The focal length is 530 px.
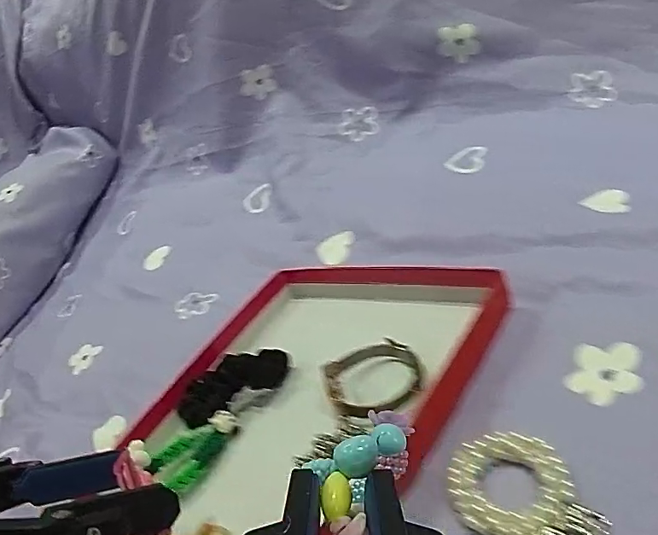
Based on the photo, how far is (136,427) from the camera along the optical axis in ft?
1.174

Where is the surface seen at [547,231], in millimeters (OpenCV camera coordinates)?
(156, -29, 355)

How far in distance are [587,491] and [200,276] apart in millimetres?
428

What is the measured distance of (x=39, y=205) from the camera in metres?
0.721

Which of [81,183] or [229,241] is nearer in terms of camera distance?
[229,241]

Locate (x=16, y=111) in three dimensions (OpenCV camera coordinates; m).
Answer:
(-0.597, -0.325, 0.860)

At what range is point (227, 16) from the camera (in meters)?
0.581

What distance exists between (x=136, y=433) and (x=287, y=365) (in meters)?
0.124

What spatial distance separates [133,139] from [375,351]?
0.615m

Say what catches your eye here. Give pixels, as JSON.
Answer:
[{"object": "colourful bead bracelet", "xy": [355, 471]}, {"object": "pearl bracelet", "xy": [526, 505]}]

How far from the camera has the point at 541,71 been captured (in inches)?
18.04

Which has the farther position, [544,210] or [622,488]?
[544,210]

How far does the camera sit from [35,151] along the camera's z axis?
0.861 metres

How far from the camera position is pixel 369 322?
38.3cm

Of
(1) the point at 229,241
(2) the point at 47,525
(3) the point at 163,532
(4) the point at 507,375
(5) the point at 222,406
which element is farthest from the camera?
(1) the point at 229,241

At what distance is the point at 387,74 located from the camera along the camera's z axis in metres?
0.531

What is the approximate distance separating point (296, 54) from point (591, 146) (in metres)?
0.336

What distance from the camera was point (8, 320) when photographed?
66.4cm
